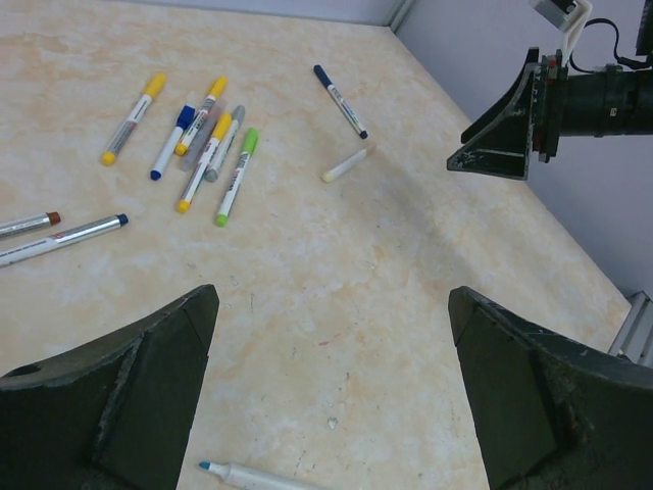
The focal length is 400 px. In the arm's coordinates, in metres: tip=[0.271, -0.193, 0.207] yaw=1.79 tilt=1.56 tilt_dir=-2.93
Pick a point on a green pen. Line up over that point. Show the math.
Green pen: at (252, 135)
Where the gripper would land: (226, 426)
Gap right in the picture: about -0.029 m, after correcting for the viewing angle (in raw pixels, the point is right of the landing spot)
Gap up in the picture: about 0.299 m
Picture right, in the arm's axes = (cos(yaw), sin(yaw)) = (cos(1.79), sin(1.79)) = (-0.217, 0.976)
Picture up, in the arm's axes = (-sin(yaw), cos(yaw)) = (-0.976, -0.217)
Move = gap right * picture right + gap up * picture up = -0.029 * (-0.217, 0.976) + 0.299 * (-0.976, -0.217) = (-0.286, -0.093) m
Target = tip + move = (0.271, -0.193) + (-0.286, -0.093) = (-0.015, -0.286) m
Distance to move = sqrt((-0.286)^2 + (-0.093)^2) = 0.301 m
Already lined up (within 0.02 m)? 0.301 >= 0.02, so no
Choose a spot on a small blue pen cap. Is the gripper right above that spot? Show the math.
Small blue pen cap: at (187, 114)
Where the gripper would land: (226, 426)
Gap right in the picture: about -0.099 m
Gap up in the picture: about 0.288 m
Picture right, in the arm's axes = (cos(yaw), sin(yaw)) = (cos(1.79), sin(1.79)) = (-0.217, 0.976)
Picture up, in the arm's axes = (-sin(yaw), cos(yaw)) = (-0.976, -0.217)
Move = gap right * picture right + gap up * picture up = -0.099 * (-0.217, 0.976) + 0.288 * (-0.976, -0.217) = (-0.260, -0.159) m
Target = tip + move = (0.271, -0.193) + (-0.260, -0.159) = (0.011, -0.352) m
Distance to move = sqrt((-0.260)^2 + (-0.159)^2) = 0.305 m
Lined up (within 0.02 m)? 0.305 >= 0.02, so no
